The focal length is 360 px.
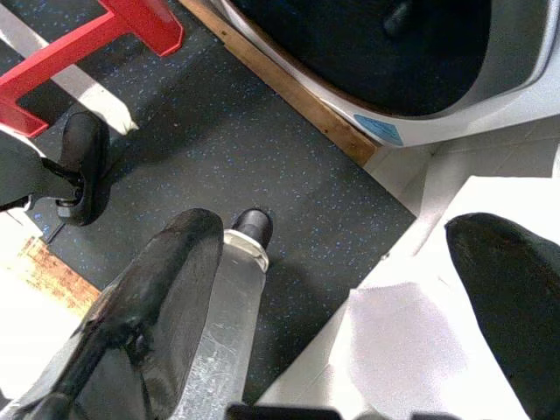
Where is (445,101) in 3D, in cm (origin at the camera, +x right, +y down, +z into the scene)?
(16.5, -10.5, 35.2)

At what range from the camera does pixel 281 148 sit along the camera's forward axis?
630 mm

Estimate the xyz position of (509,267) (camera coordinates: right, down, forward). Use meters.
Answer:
(0.048, 0.013, 0.075)

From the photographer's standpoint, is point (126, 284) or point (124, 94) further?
point (124, 94)

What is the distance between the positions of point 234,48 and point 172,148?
8.58 inches

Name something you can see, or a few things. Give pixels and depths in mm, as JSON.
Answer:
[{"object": "dark speckled floor mat", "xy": [263, 149], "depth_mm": 629}, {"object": "red stool leg", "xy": [97, 45], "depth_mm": 515}]

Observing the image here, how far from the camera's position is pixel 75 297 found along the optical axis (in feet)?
2.30

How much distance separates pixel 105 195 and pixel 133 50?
0.845 feet

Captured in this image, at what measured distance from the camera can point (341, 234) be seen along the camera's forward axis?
649mm

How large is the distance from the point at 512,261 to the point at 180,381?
73 millimetres

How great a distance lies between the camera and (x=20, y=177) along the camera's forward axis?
15.56 inches

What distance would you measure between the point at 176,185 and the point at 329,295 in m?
0.34

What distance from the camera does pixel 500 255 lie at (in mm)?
77

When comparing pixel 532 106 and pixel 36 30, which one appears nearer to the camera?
pixel 532 106

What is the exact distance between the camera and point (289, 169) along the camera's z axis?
63.4cm

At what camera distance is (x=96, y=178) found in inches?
24.09

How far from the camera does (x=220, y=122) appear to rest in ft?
2.04
